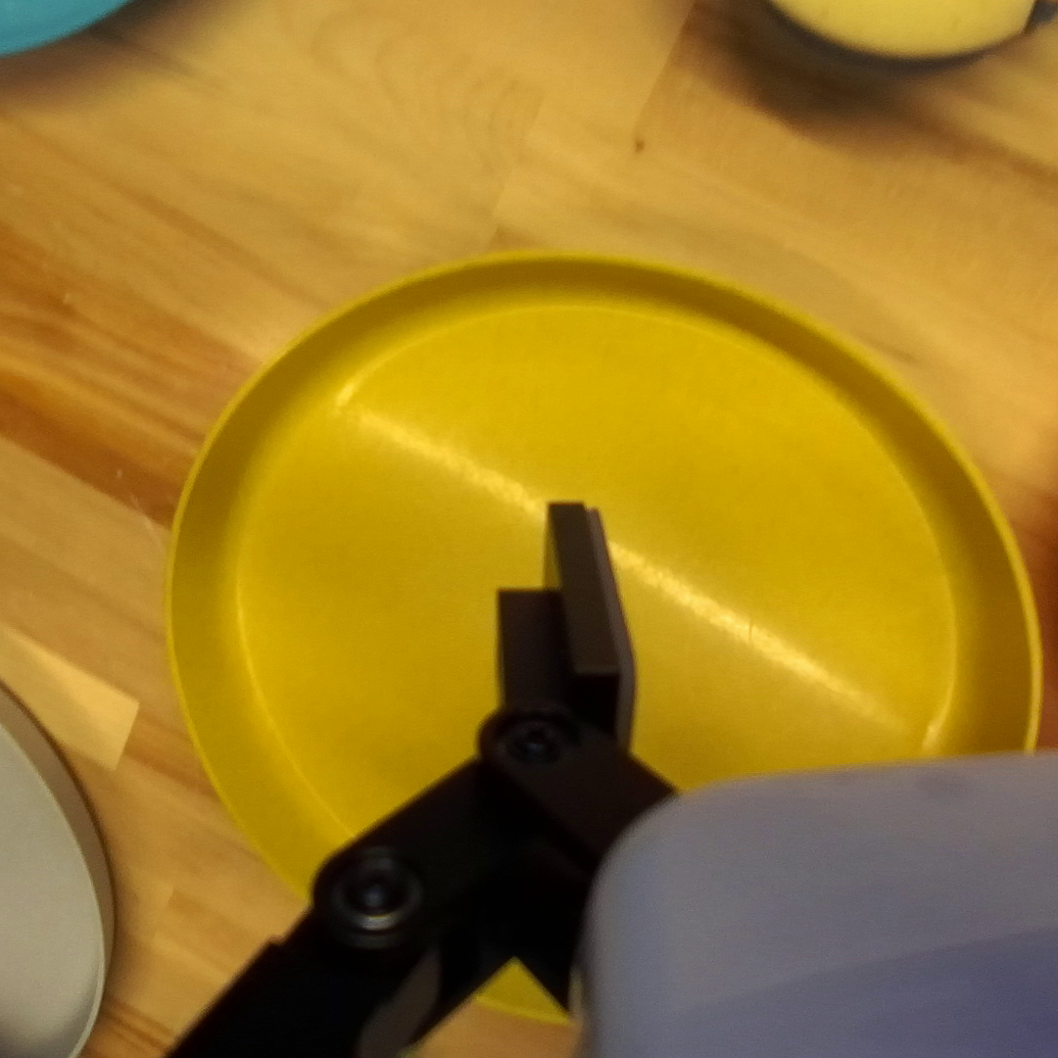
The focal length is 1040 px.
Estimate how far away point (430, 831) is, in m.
0.100
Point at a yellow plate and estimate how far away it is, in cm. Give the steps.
Location: (534, 380)
Edge pixels: (170, 619), (965, 461)
Apparent size = √((965 − 170)² + (619 − 461)²) = 811 px
Actual size ≈ 23.4 cm
Depth = focal length × actual size / apparent size = 1040 × 23.4 / 811 = 30.0 cm
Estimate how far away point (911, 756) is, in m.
0.300
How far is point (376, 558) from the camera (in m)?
0.326
